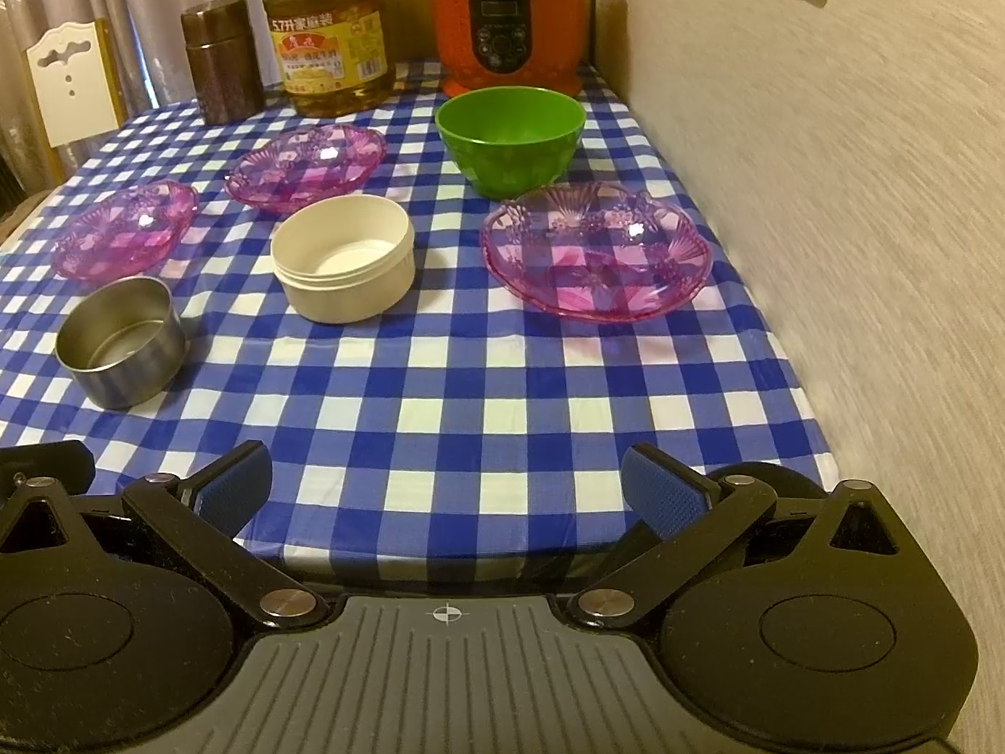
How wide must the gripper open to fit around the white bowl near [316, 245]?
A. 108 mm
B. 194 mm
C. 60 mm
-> A.
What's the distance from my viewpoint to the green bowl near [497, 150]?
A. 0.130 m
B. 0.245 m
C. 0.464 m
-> C.
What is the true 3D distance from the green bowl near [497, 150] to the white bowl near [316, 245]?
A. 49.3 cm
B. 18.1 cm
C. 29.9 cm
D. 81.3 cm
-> B.
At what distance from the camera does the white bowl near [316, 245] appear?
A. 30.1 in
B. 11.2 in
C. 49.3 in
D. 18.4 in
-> D.
